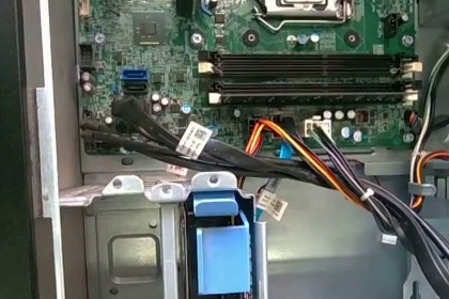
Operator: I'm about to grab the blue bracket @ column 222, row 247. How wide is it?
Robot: 2.1 cm or so.
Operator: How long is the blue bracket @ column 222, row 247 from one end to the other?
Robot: Estimated 4.0 cm.
